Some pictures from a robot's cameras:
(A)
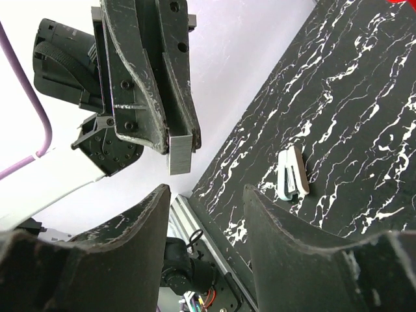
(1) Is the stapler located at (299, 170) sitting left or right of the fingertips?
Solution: right
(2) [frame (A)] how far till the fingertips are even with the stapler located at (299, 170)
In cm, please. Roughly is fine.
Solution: 20
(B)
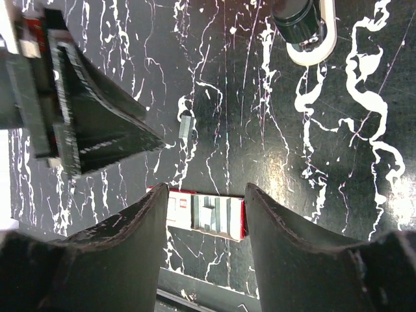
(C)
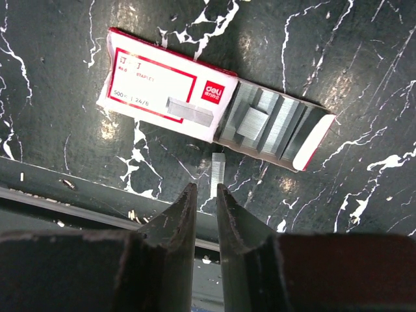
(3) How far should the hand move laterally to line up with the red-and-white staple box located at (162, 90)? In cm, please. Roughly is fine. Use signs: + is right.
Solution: -2
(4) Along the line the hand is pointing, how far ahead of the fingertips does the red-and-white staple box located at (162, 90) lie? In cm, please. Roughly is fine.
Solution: 3
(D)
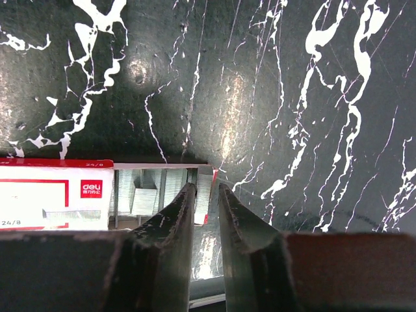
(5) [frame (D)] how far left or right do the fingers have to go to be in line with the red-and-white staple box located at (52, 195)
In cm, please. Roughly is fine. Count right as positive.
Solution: -7
